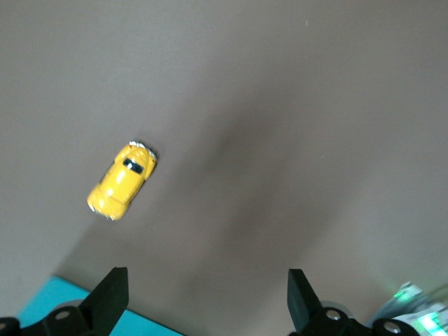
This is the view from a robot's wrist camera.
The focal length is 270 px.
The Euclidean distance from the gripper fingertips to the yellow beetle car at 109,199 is 8.9 in.
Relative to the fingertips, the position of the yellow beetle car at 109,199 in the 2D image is higher.
